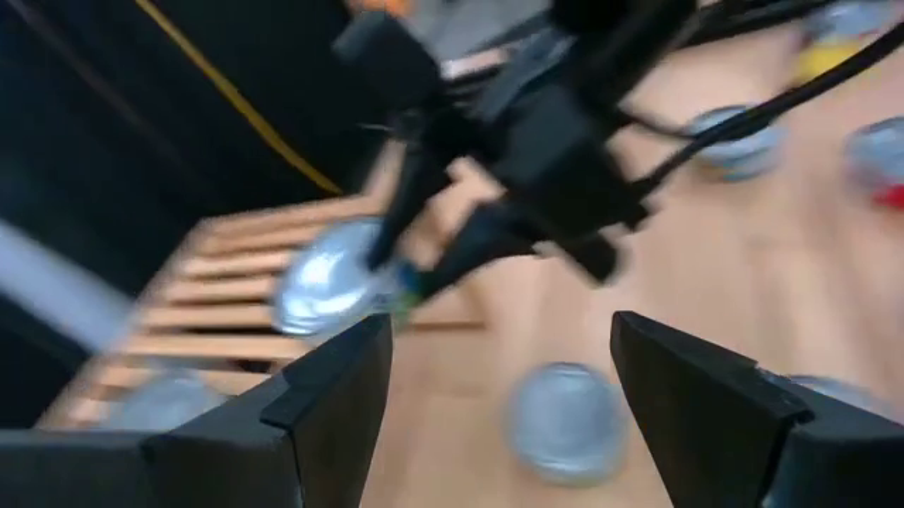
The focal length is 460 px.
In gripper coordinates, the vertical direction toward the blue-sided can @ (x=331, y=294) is down.
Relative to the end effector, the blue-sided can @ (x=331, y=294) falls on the left.
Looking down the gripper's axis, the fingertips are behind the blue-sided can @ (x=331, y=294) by 13.8 cm.
